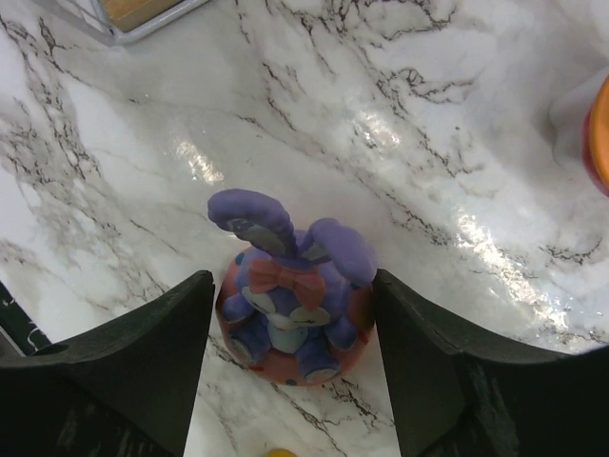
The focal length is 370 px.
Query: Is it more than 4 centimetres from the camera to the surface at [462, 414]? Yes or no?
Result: Yes
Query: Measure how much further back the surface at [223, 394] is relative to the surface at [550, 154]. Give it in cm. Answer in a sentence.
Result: The surface at [223, 394] is more remote from the camera than the surface at [550, 154] by 3.1 centimetres.
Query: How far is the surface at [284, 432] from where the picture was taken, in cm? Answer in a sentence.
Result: The camera sees the surface at [284, 432] at a depth of 16.7 centimetres.
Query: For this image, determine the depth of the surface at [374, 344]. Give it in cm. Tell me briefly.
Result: The depth of the surface at [374, 344] is 15.7 centimetres.
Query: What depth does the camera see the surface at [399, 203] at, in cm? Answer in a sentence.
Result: The camera is separated from the surface at [399, 203] by 14.8 centimetres.
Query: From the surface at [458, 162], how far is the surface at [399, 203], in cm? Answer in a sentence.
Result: The distance separating the surface at [458, 162] and the surface at [399, 203] is roughly 2.7 centimetres.
